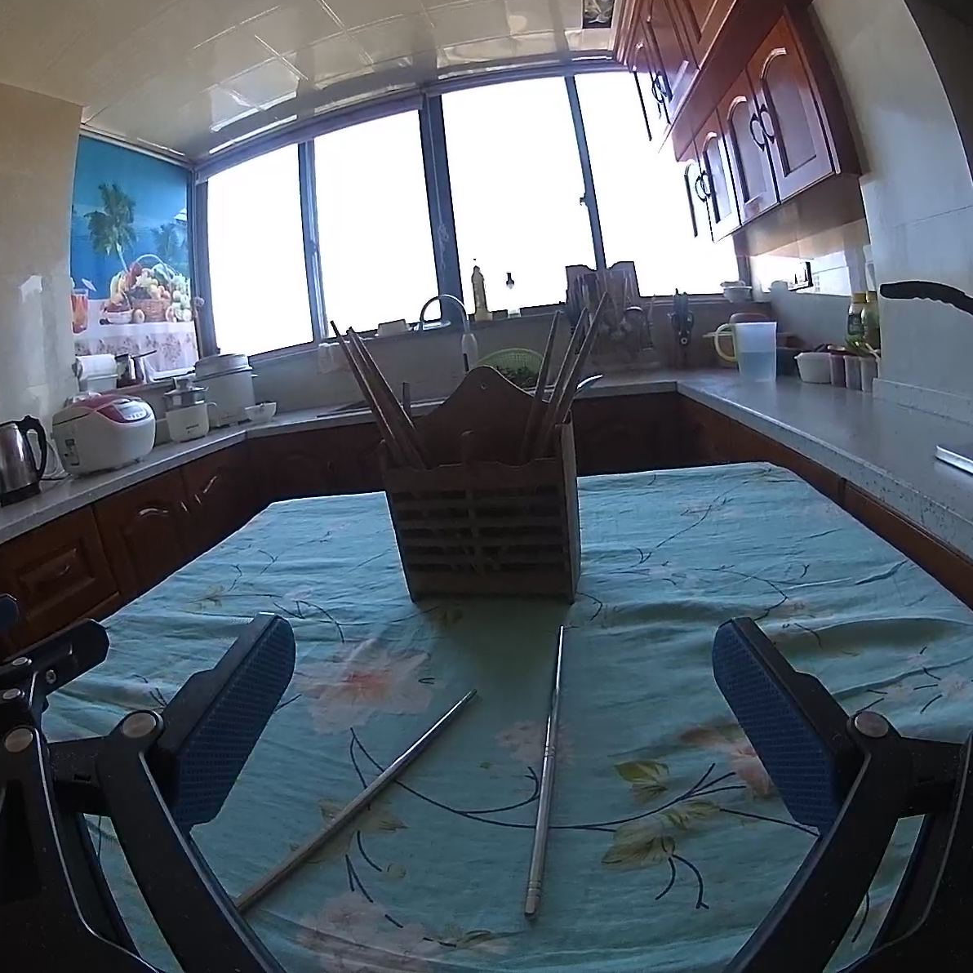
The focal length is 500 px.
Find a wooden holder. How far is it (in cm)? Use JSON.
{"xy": [478, 529], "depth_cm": 38.7}
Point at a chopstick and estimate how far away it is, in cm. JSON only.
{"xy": [388, 775], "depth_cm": 21.8}
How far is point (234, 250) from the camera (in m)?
2.150
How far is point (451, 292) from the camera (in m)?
2.087
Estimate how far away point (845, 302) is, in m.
1.159
